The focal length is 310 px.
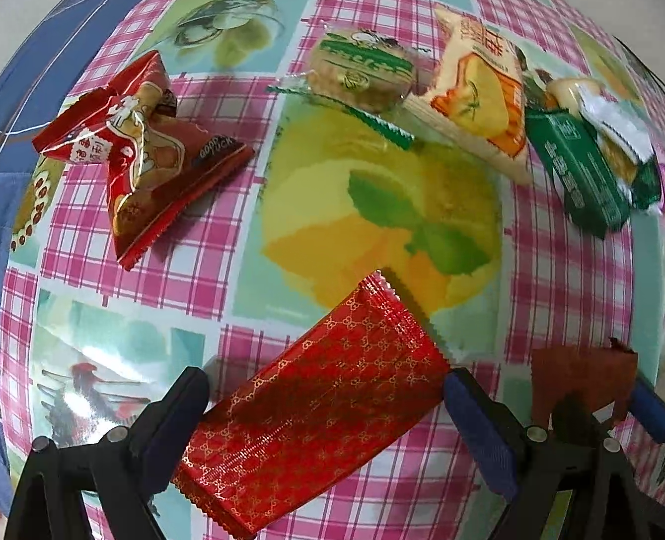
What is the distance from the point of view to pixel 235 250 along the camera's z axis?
0.386ft

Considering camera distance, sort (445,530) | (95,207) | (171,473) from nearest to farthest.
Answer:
(171,473), (445,530), (95,207)

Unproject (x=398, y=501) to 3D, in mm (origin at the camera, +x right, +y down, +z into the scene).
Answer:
(29, 99, 101)

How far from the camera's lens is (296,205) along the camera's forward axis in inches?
4.82

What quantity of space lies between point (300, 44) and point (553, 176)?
15.8 centimetres

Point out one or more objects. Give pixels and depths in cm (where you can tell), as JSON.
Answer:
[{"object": "long red pack", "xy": [311, 407], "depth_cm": 10.5}, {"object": "orange pack", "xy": [480, 95], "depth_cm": 9.9}, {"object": "clear cookie pack", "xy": [361, 70]}, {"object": "crumpled red bag", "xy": [142, 154], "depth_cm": 8.5}, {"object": "checked cloth", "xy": [351, 531], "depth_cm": 9.7}]

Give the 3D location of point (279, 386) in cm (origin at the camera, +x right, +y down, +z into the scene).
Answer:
(-1.9, 4.3, 10.6)

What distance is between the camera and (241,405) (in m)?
0.104

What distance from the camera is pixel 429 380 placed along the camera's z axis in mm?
109

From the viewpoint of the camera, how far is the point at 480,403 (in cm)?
8.2

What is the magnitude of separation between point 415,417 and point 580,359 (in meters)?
0.097

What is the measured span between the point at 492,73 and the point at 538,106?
78 mm

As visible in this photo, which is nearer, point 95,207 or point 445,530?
point 445,530

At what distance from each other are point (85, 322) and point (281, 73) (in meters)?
0.158

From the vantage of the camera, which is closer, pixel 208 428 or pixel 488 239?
pixel 208 428

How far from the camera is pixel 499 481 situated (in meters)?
0.060

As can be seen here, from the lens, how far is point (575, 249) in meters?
0.128

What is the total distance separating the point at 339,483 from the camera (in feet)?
0.337
